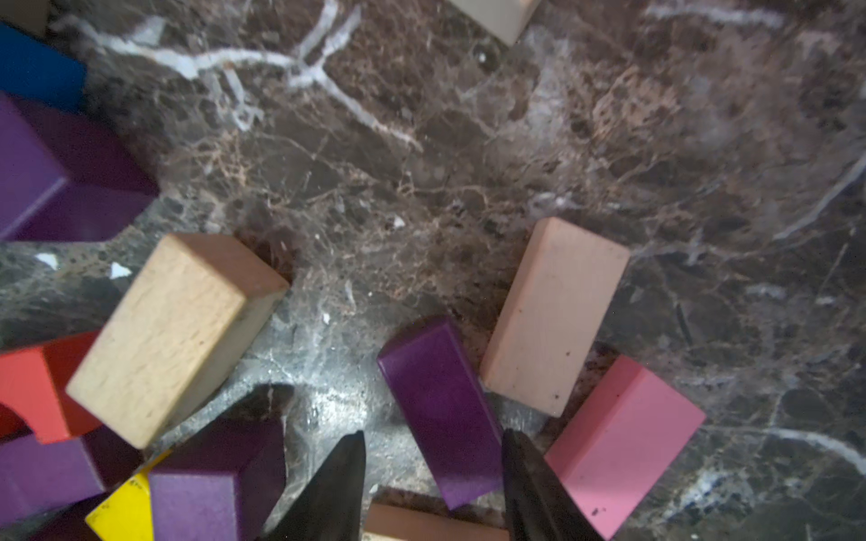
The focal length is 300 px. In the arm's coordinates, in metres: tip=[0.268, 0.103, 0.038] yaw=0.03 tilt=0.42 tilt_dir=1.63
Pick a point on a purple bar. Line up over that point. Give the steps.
Purple bar: at (440, 403)
Where the gripper would land: (431, 437)
Error right in the image ~ 0.003 m
Error up in the image ~ 0.011 m
Image right, in the arm's axes = (cos(yaw), sin(yaw)) = (cos(0.03), sin(0.03)) = (1.000, 0.030)
Image up, in the arm's axes = (-sin(yaw), cos(yaw)) = (-0.030, 1.000)
Move = error right * image right + error up * image up = 0.003 * (1.000, 0.030) + 0.011 * (-0.030, 1.000) = (0.003, 0.011) m
Goal = tip + move = (0.268, 0.103) + (0.003, 0.011) = (0.271, 0.114) m
Length of the move = sqrt(0.003**2 + 0.011**2) = 0.011 m
Lined up to begin with (within 0.02 m)? 0.011 < 0.02, so yes
